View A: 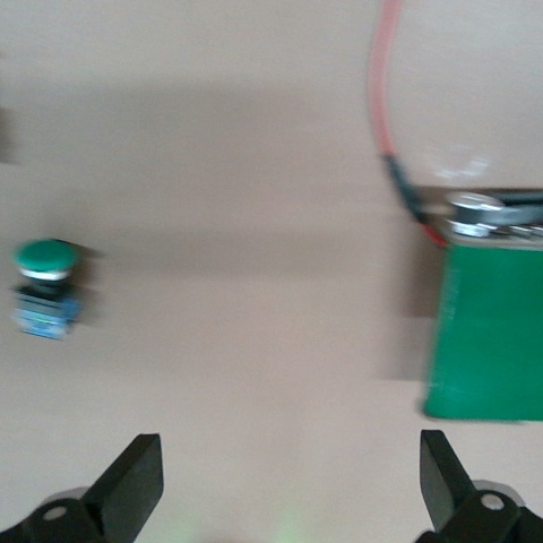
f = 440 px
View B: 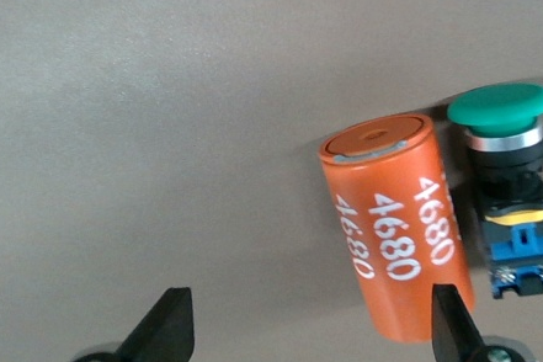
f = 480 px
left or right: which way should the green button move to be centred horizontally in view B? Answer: Left
